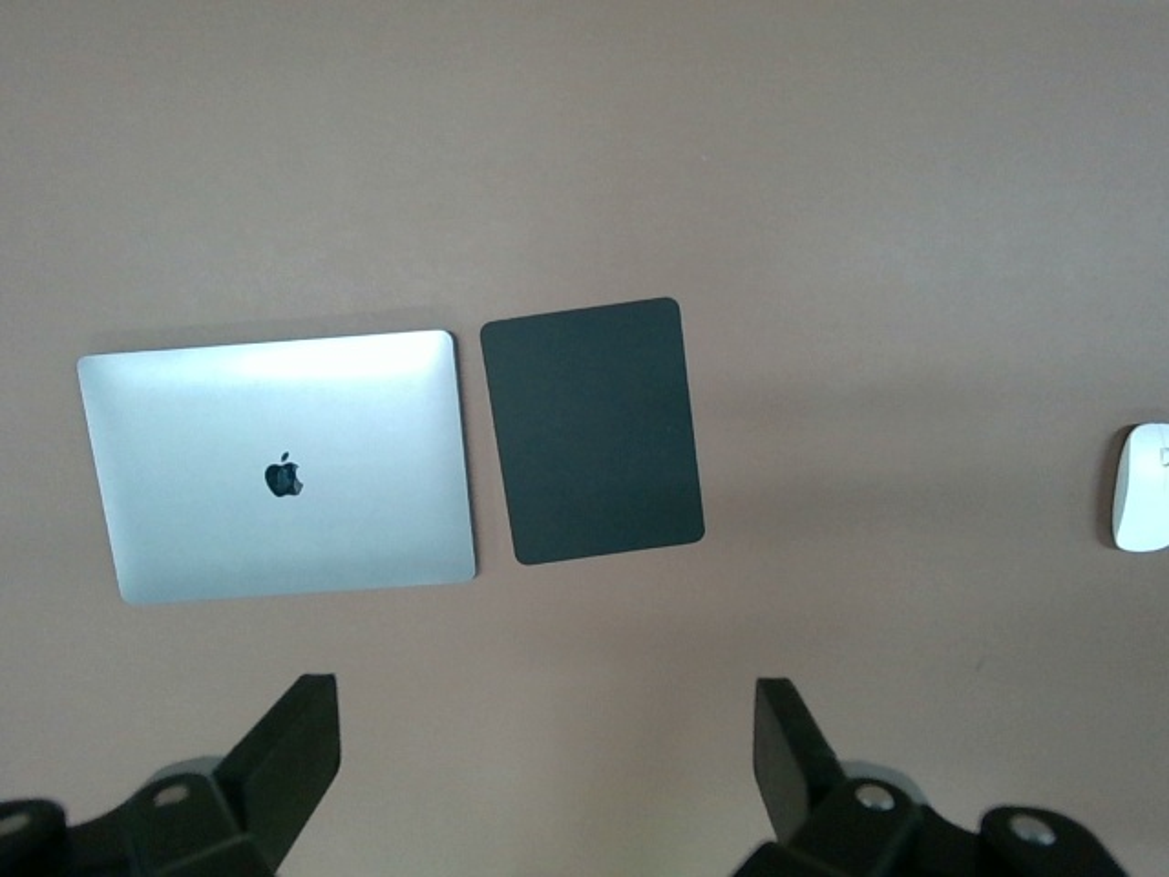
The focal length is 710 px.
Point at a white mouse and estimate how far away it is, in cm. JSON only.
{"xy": [1142, 479], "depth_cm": 59.1}
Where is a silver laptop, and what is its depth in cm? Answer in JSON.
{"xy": [282, 466], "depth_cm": 58.4}
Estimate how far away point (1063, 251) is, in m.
0.581
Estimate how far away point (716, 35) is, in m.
0.548
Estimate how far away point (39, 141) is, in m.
0.545
